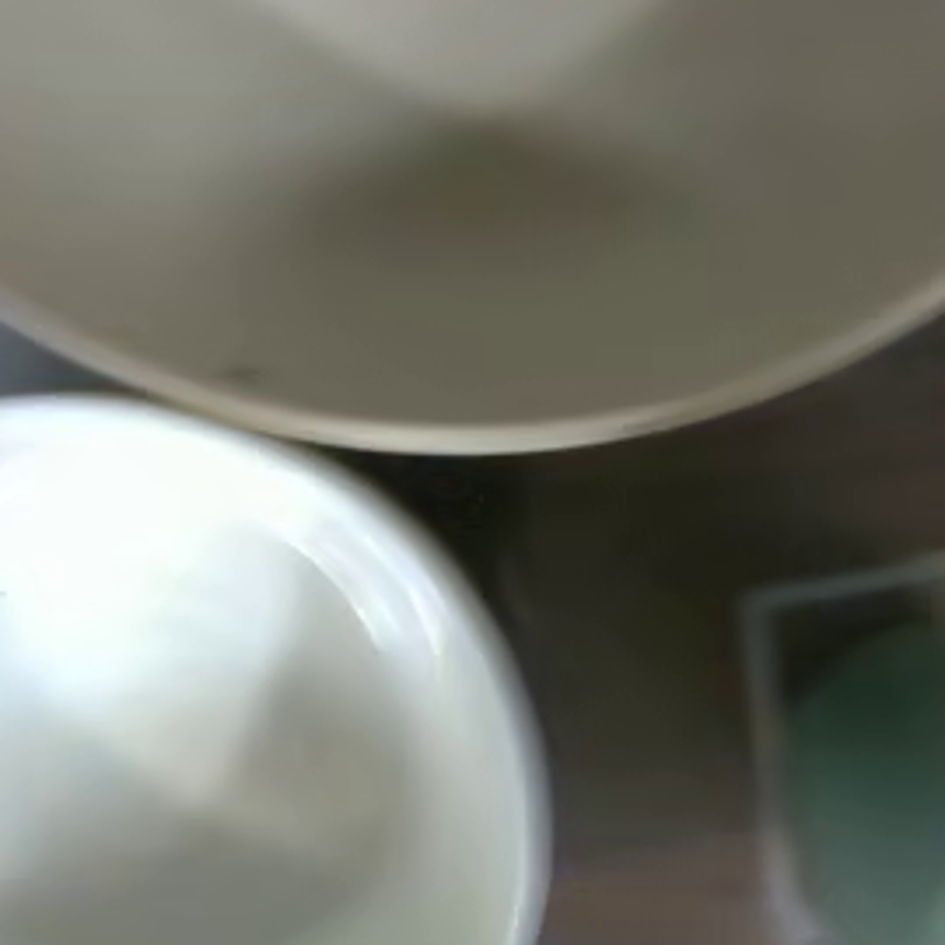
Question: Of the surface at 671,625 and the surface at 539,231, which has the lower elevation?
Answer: the surface at 671,625

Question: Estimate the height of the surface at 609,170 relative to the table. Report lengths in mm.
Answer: about 38mm

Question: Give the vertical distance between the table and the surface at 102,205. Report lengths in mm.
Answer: about 54mm

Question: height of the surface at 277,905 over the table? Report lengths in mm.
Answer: about 36mm

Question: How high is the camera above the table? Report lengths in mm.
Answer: about 214mm

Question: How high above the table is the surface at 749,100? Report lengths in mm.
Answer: about 43mm

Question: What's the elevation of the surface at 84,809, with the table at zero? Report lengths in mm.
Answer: about 28mm

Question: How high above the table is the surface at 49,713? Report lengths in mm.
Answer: about 27mm

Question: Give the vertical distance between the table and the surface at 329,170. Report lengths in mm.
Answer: about 36mm

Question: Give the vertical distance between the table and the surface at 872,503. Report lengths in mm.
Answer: about 0mm

